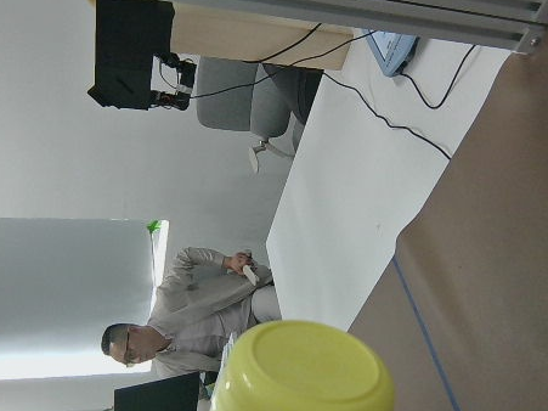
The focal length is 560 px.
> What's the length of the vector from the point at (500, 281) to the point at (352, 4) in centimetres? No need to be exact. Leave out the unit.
34
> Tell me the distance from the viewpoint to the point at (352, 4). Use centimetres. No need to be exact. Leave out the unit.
50
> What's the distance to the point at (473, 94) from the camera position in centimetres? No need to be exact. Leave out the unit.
84
